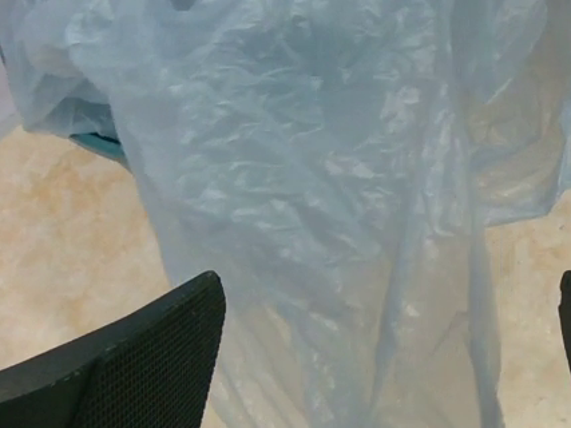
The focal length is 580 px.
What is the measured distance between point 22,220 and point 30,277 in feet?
0.207

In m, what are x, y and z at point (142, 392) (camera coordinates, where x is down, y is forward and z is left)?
(0.031, 0.106, 0.024)

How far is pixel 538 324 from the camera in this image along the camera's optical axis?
48.0 centimetres

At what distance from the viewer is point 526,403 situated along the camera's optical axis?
1.506ft

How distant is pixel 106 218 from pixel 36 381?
1.762 feet

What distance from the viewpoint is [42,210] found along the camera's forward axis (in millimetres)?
624

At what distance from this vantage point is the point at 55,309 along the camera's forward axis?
0.580 m

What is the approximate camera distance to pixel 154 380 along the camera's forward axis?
0.364 feet

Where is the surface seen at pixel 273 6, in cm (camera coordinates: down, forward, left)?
(-5.7, 16.1, 0.3)

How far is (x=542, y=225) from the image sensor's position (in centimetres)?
51.2

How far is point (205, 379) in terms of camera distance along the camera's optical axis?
0.449 feet

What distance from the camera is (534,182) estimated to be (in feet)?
0.869

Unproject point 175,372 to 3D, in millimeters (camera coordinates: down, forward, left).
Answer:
(31, 120, 21)

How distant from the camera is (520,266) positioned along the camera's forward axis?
1.648 ft
